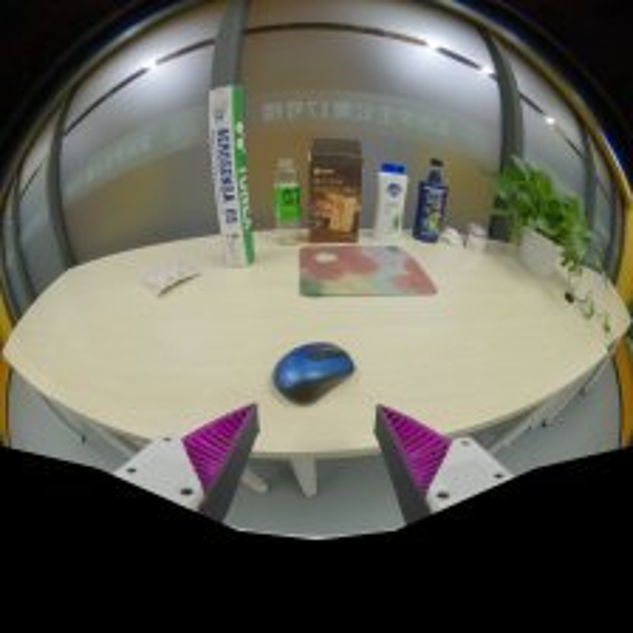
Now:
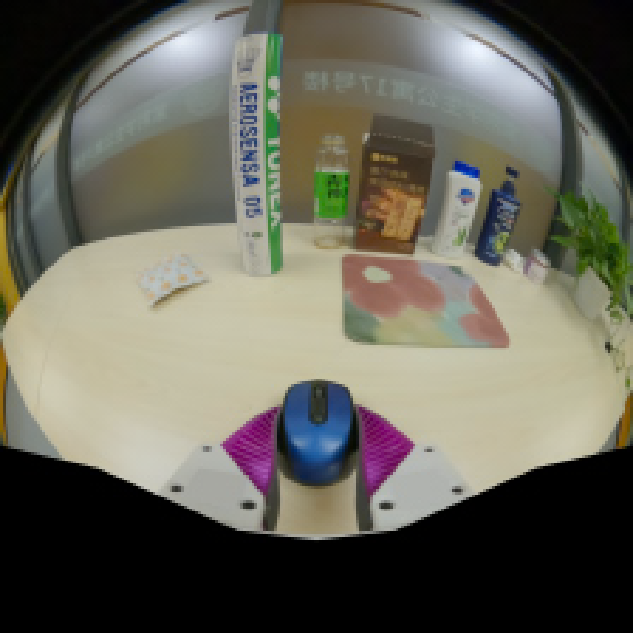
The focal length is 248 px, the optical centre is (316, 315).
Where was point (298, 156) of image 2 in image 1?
[261, 176]
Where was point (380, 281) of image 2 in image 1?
[328, 261]
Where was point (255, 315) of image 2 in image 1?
[238, 290]
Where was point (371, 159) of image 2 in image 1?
[313, 173]
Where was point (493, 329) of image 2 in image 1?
[420, 283]
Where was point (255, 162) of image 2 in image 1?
[231, 185]
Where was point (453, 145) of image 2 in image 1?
[389, 149]
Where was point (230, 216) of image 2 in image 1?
[211, 227]
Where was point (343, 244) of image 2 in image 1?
[300, 240]
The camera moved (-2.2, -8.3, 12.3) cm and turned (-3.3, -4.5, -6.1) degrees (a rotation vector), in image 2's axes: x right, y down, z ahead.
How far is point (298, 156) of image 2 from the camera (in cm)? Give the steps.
Same point in image 1: (261, 176)
Lens distortion: too large to triangulate
Depth by eye ≈ 51.7 cm
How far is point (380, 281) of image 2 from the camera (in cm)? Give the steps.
Same point in image 1: (328, 261)
Lens distortion: small
Corrected for the turn = (328, 261) rotated by (3.3, 4.5, 6.1) degrees = (355, 248)
Disparity in y = 248 - 281 = -33 px
Pixels from centre = 248 - 315 = -67 px
Depth = (focal length · move down - pixels from centre · move ahead) / disparity = (248 · (-8.3) - (-67) · 12.3) / (-33) = (-2058.4 - (-824.1)) / (-33) = -1234.3 / (-33) = 37.4 cm
